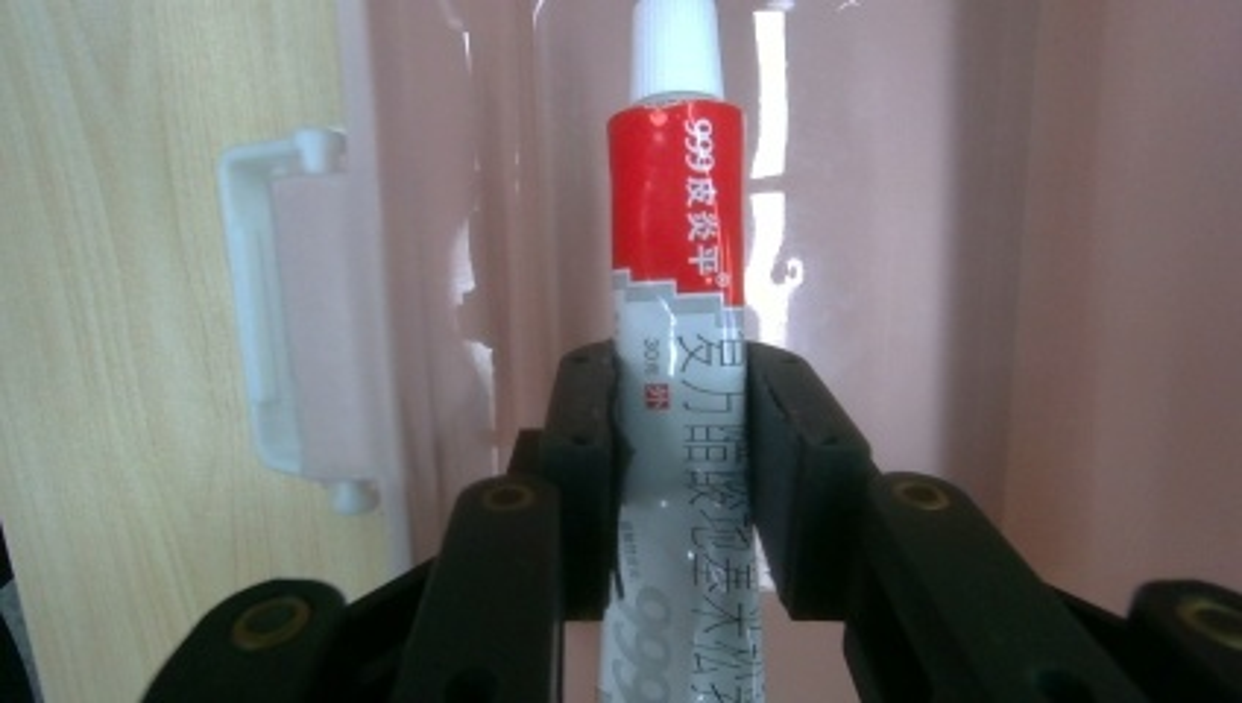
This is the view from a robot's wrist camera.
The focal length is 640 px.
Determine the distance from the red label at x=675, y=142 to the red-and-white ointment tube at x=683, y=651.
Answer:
Just about 0.065 m.
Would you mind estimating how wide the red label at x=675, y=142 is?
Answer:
I'd put it at 0.016 m.
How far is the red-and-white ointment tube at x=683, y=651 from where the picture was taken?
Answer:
Approximately 0.083 m.
